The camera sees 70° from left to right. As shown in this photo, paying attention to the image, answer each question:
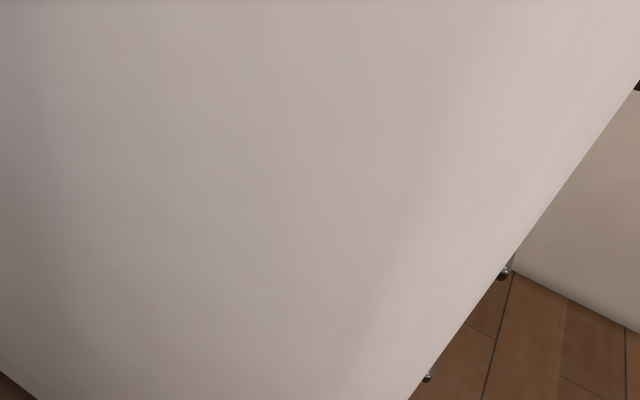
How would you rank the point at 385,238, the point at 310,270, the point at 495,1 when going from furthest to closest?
the point at 310,270, the point at 385,238, the point at 495,1

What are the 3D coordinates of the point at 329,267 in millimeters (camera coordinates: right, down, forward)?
(5, 32, 220)

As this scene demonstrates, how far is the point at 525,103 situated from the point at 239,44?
4.15 inches

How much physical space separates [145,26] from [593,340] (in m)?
1.192

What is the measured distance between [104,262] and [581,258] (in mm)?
1078

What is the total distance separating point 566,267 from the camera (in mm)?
1111

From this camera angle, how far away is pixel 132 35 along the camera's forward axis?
7.95 inches

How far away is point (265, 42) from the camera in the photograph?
0.171 m

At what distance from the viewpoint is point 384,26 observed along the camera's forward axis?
147 millimetres

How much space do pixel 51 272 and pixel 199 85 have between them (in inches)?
11.26

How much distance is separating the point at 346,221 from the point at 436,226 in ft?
0.126

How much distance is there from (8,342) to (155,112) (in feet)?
1.759

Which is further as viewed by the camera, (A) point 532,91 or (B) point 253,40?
(B) point 253,40

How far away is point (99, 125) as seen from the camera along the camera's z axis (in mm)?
249

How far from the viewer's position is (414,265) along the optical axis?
0.658ft

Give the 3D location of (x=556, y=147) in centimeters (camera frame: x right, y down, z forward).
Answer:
(8.3, -1.8, 16.2)

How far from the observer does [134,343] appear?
15.27 inches

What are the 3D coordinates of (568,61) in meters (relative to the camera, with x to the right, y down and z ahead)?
(0.073, -0.041, 0.135)

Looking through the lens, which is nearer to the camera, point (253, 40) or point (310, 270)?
point (253, 40)

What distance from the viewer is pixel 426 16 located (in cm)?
13.9

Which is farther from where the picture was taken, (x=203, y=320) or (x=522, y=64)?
(x=203, y=320)

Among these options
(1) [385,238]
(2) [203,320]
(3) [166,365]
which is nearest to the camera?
(1) [385,238]

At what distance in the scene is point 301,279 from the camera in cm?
23.5
